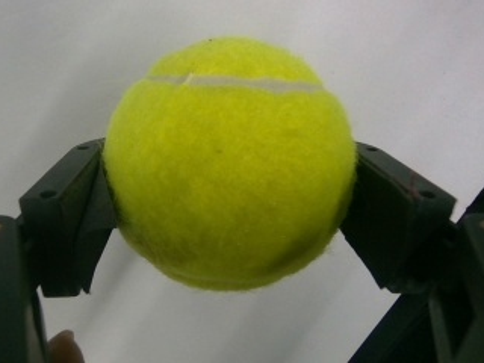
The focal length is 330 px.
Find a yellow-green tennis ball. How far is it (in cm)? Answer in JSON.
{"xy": [230, 153], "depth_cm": 7.1}
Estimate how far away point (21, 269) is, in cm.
6.0
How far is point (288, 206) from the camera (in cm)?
7.4
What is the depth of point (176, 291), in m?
0.172
